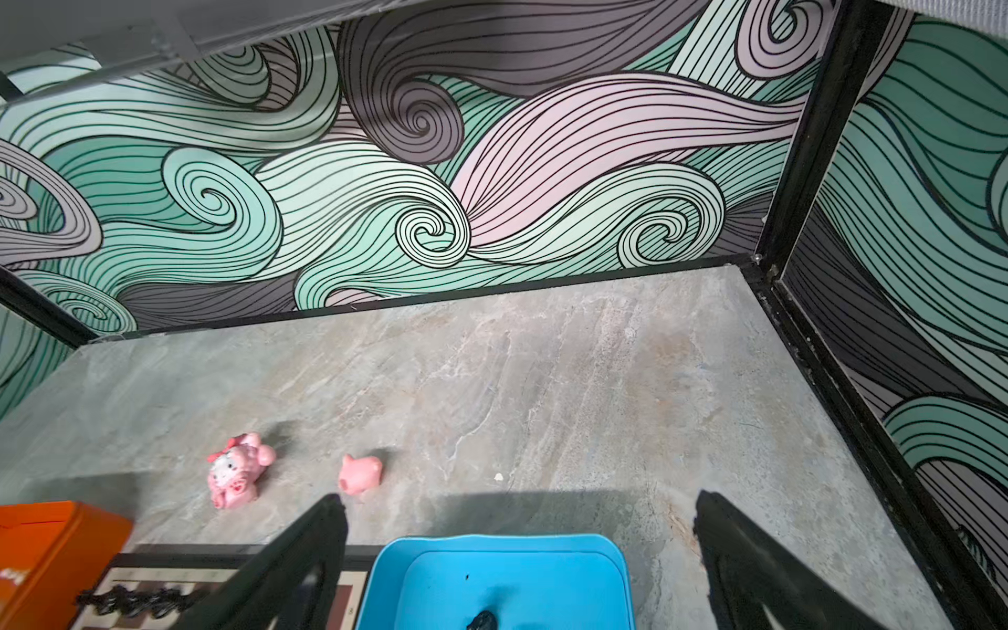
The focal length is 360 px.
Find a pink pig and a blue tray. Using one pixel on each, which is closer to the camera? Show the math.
Pink pig: at (243, 460), depth ≈ 36.9 cm
Blue tray: at (544, 583), depth ≈ 28.2 cm
Comparison: 28.2 < 36.9
Closer to the camera: blue tray
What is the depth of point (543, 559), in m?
0.29
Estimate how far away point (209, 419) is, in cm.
46.5
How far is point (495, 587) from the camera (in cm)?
28.6
